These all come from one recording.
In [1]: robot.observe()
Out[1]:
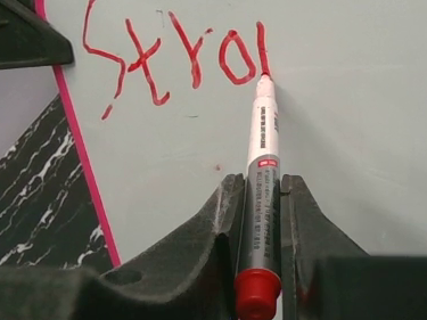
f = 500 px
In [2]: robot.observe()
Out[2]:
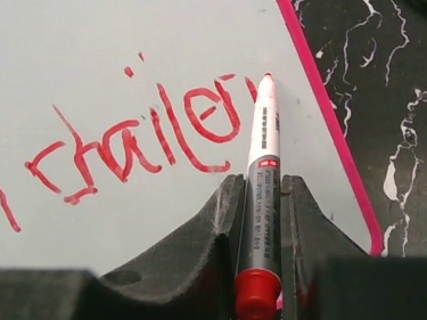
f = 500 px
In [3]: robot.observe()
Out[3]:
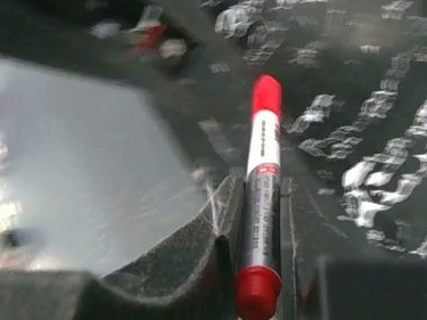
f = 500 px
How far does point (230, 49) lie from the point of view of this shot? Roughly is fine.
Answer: Its depth is about 205 millimeters.
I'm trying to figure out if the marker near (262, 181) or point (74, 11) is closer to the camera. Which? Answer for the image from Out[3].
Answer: The marker near (262, 181) is closest.
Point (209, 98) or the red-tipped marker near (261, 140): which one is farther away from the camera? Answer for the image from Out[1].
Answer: Farther: point (209, 98)
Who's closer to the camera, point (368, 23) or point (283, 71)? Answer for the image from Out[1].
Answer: Point (368, 23).
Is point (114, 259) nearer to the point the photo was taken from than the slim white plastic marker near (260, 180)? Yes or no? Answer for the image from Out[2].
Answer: no
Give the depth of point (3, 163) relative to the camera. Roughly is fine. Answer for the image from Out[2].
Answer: It's roughly 259 millimeters from the lens.
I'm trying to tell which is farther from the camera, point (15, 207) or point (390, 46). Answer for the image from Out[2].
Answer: Point (390, 46) is more distant.
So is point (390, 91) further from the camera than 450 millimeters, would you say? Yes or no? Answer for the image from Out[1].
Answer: no
